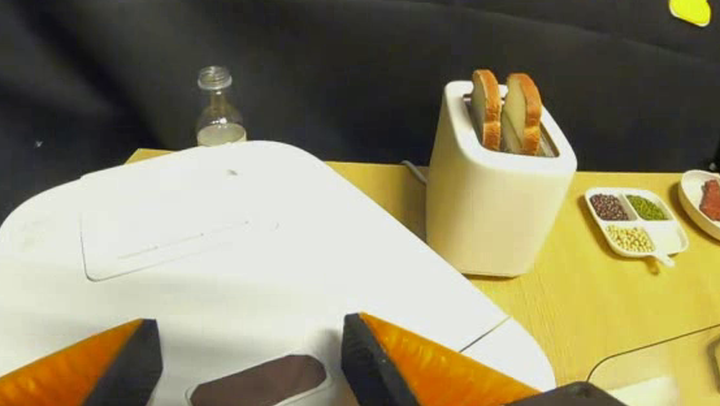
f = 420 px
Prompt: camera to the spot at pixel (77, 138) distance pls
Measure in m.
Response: About 0.617 metres.

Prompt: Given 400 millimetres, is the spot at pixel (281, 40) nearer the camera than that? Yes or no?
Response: No.

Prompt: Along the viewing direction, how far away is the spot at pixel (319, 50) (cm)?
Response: About 56.4 centimetres.

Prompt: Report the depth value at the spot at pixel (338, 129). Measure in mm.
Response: About 646 millimetres.

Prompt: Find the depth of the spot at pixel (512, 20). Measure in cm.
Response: About 53.7 centimetres.

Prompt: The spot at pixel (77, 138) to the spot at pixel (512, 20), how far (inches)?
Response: About 30.5 inches.

